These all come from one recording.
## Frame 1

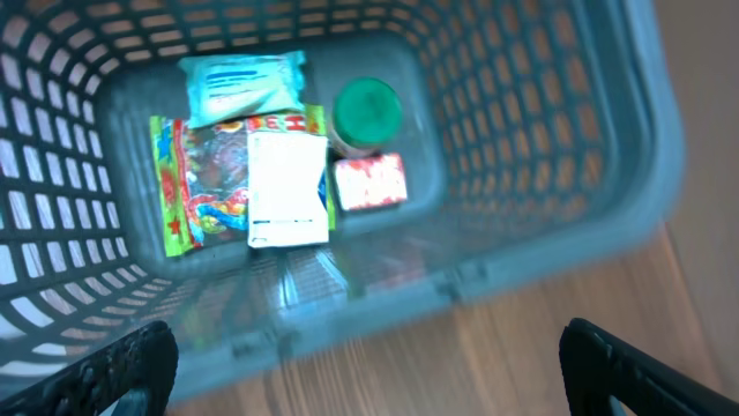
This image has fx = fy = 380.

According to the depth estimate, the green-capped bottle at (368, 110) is 14 inches from the camera.
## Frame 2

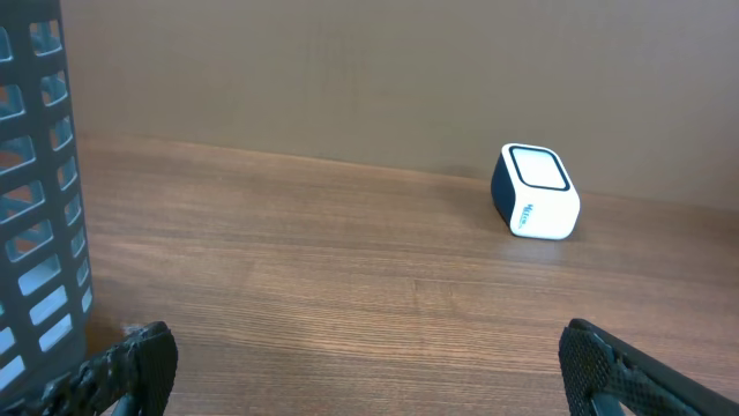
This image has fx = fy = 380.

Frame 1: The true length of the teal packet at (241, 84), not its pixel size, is 5 inches.
